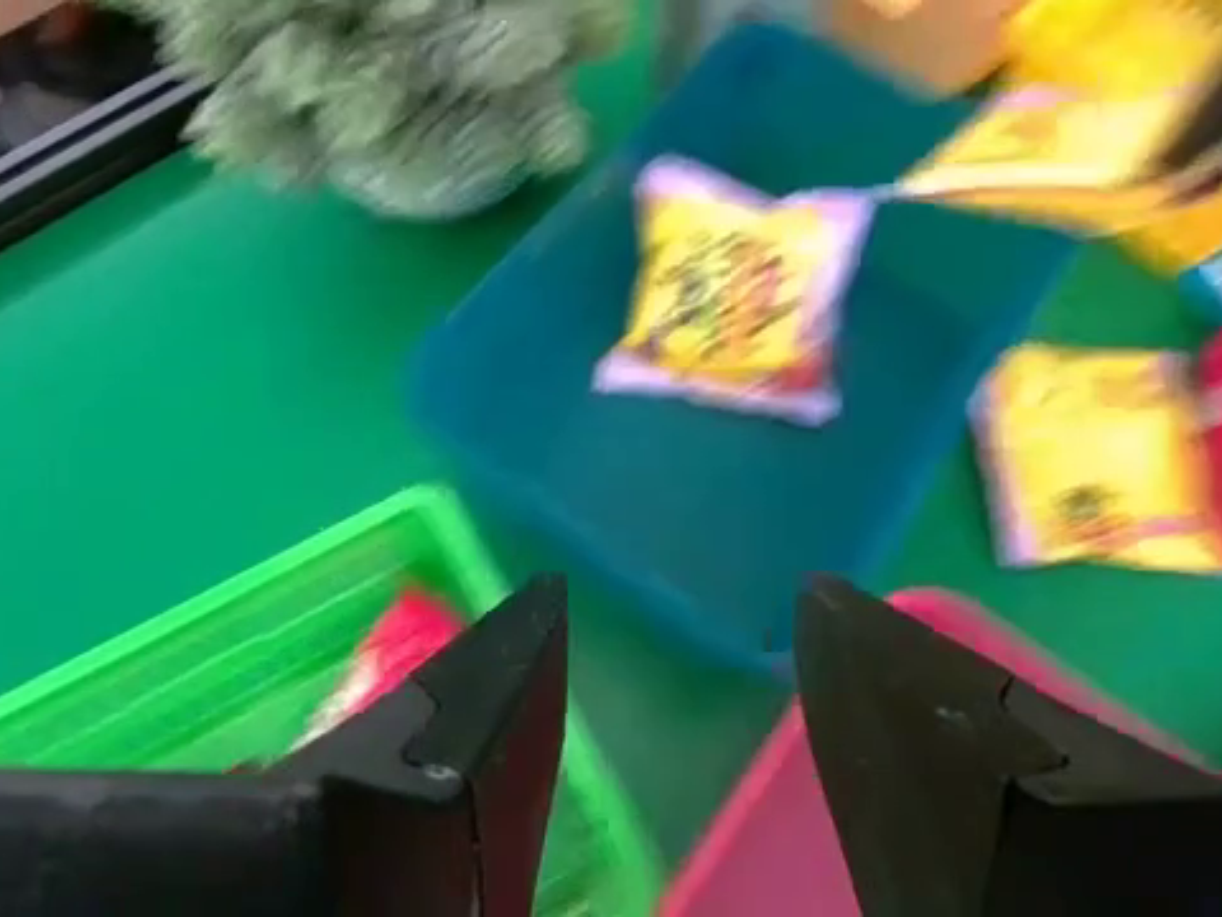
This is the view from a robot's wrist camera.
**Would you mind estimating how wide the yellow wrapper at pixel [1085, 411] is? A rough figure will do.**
75 mm

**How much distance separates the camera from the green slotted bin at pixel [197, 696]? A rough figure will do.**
219 mm

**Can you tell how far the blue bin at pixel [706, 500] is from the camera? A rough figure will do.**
269 mm

